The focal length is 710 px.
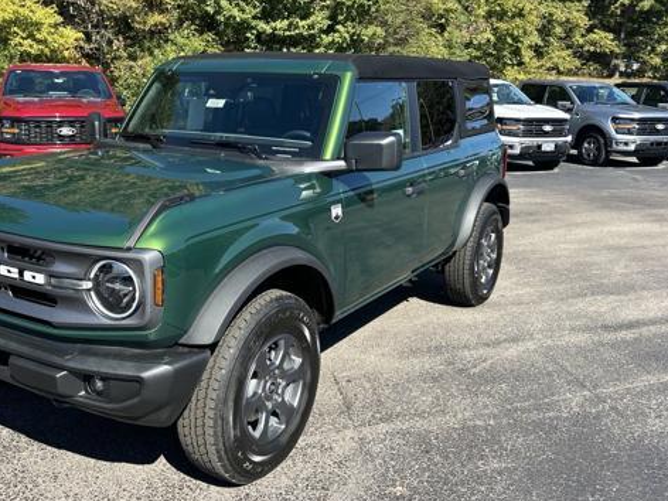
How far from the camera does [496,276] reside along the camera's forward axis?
6.19 m

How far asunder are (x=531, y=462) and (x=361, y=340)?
1.73 m

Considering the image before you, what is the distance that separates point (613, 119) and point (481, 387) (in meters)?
13.4

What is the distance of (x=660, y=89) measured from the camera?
18524mm

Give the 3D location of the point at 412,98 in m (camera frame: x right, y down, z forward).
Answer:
(0.51, -0.99, 4.66)

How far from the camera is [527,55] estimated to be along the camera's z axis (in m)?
27.4

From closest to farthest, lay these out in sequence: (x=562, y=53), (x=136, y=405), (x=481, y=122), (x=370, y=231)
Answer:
(x=136, y=405)
(x=370, y=231)
(x=481, y=122)
(x=562, y=53)

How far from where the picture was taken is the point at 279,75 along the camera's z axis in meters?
4.01

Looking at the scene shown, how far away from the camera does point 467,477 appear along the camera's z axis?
3390 millimetres

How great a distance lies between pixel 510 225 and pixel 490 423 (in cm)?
575

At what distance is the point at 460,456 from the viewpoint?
141 inches

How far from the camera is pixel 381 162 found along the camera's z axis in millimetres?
3521

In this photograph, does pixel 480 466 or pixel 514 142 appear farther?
pixel 514 142

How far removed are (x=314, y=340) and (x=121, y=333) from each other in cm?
108

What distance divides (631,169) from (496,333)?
12.7 m

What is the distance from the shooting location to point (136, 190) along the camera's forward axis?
307 centimetres

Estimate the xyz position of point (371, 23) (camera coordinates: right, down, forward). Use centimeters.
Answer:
(116, -707, 2209)

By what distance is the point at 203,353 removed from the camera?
2.80 metres

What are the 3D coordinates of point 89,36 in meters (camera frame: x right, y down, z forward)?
(-7.23, -6.35, 20.58)

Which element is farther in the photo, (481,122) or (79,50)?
(79,50)

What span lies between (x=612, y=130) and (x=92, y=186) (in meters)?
15.0

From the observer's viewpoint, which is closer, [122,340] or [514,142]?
[122,340]

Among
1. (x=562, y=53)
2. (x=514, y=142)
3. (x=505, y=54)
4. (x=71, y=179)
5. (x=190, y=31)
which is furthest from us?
(x=562, y=53)
